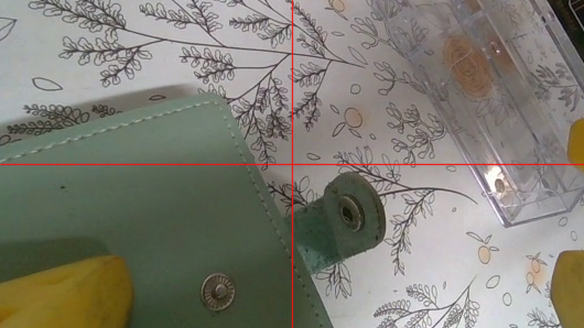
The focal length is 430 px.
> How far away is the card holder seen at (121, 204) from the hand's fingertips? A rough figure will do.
6 cm.
